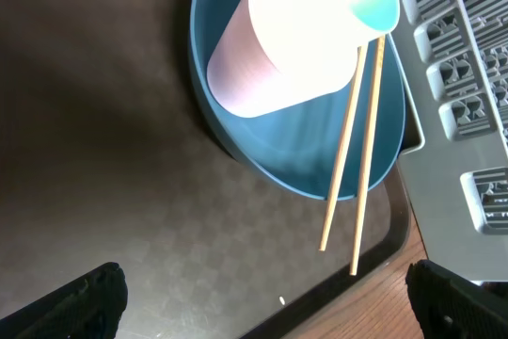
The fingertips would draw level with the blue plate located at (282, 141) after a forward move of 16.6 centimetres.
Compared with the fingertips, the blue plate sits off to the side by 1.5 centimetres right.
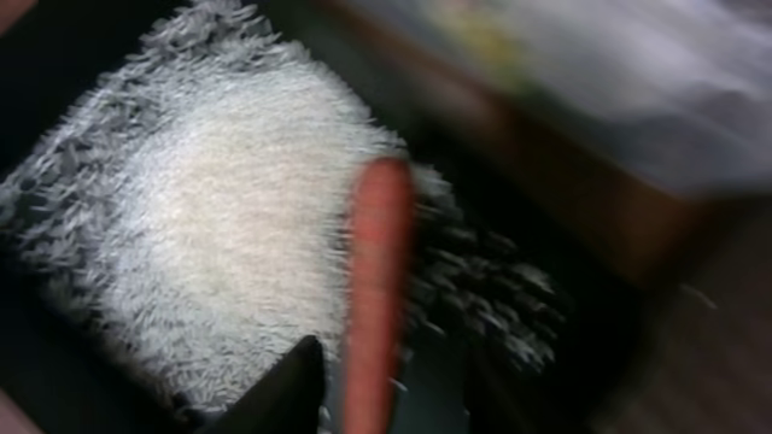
The fingertips would draw level with the carrot after a forward move of 7.2 centimetres.
Compared with the fingertips, the carrot sits off to the side by 0.2 centimetres left.
